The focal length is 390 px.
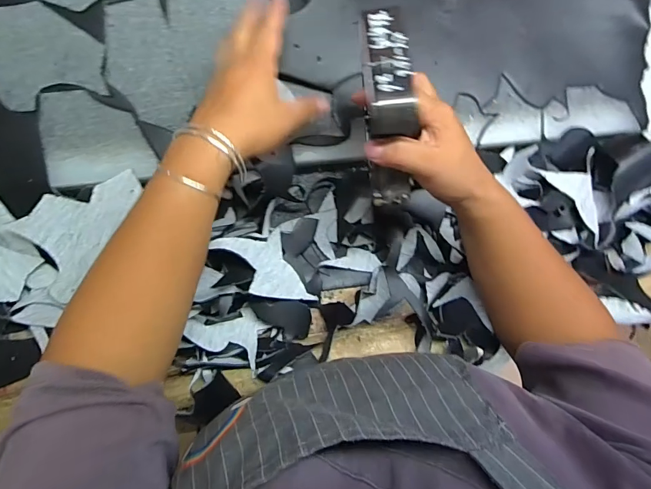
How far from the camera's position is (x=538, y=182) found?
1.521ft

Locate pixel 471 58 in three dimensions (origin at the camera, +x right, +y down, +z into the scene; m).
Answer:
(0.167, -0.212, 0.451)

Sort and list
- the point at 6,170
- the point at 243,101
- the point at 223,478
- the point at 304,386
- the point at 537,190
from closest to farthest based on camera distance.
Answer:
1. the point at 223,478
2. the point at 304,386
3. the point at 243,101
4. the point at 6,170
5. the point at 537,190

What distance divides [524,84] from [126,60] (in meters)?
0.44

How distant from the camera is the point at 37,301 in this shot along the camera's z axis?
1.303 ft

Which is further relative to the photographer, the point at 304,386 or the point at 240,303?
the point at 240,303

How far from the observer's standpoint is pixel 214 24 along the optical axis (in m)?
0.41

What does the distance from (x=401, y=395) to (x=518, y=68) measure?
40.4cm

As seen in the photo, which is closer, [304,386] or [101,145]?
[304,386]

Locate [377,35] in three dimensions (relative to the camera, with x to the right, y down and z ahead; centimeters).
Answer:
(4.0, -16.2, 30.5)

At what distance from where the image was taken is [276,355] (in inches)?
15.56

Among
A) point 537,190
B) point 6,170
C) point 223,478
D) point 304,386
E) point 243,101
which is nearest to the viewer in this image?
point 223,478

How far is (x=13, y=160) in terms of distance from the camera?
37.4 centimetres

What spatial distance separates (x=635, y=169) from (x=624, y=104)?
8.3 centimetres

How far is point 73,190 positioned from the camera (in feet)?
1.27

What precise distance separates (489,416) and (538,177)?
12.81 inches

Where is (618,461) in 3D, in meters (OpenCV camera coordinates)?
(0.157, 0.116, 0.212)

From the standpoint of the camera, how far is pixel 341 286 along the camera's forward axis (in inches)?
17.63

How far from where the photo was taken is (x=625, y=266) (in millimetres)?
479

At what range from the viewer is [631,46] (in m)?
0.47

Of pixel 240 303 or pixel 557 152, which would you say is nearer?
pixel 240 303

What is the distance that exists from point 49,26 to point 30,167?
0.450 ft

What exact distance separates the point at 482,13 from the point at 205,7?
305mm
